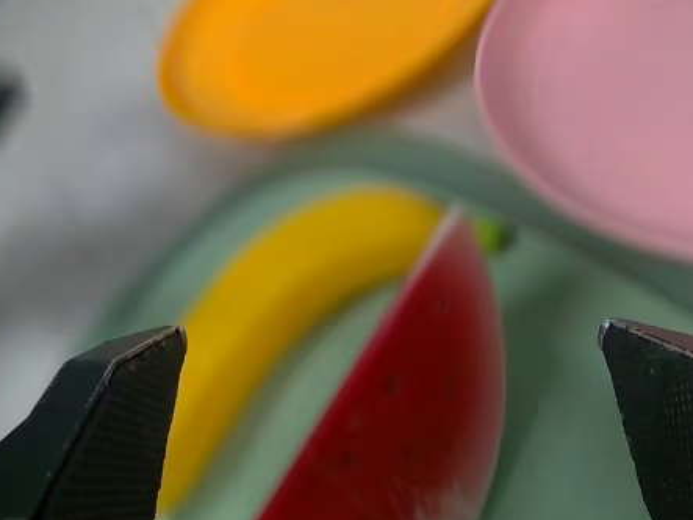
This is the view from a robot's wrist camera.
[INFO] lens-to-point <68, 299> distance: 0.30 metres
[INFO] viewer distance to point <193, 467>: 0.19 metres
[INFO] distance from camera to point <52, 401>: 0.07 metres
[INFO] distance between point <68, 299> and point <52, 401>: 0.26 metres
[INFO] z offset point <502, 77> from point <172, 390>: 0.15 metres
[INFO] depth offset point <108, 199> relative to point <140, 370>: 0.26 metres
[INFO] dist point <108, 199> to point <172, 390>: 0.27 metres
